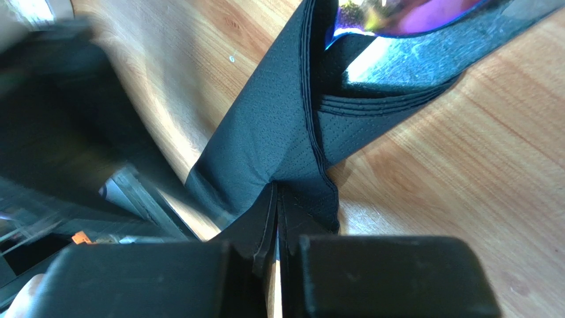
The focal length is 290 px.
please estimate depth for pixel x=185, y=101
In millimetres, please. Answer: 176 millimetres.
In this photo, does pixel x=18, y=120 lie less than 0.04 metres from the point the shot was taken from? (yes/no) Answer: No.
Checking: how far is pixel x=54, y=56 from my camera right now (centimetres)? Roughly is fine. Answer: 10 centimetres.
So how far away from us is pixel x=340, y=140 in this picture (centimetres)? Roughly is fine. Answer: 10 centimetres.
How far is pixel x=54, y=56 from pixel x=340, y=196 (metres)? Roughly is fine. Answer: 0.12 metres.
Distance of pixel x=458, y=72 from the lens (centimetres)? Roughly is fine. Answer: 7 centimetres.
